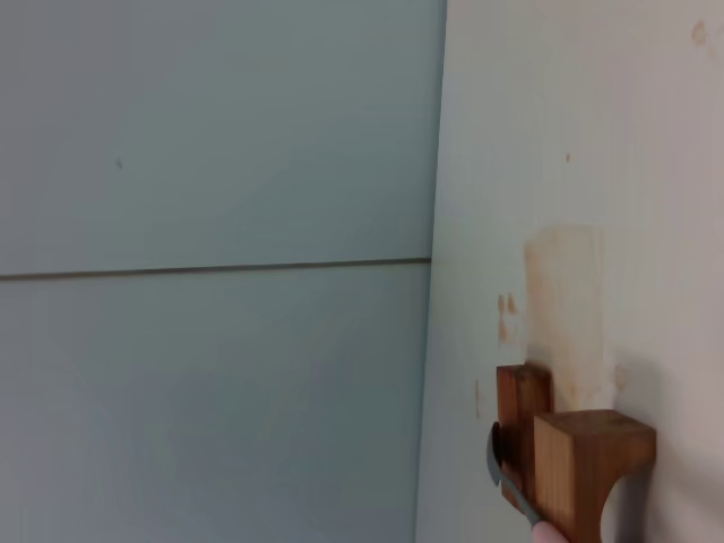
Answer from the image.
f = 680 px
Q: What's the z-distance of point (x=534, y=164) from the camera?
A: around 32.6 centimeters
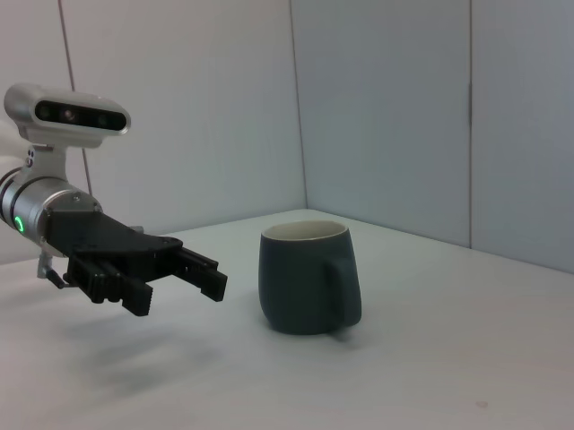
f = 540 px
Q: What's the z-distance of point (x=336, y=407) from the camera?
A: around 37.4 centimeters
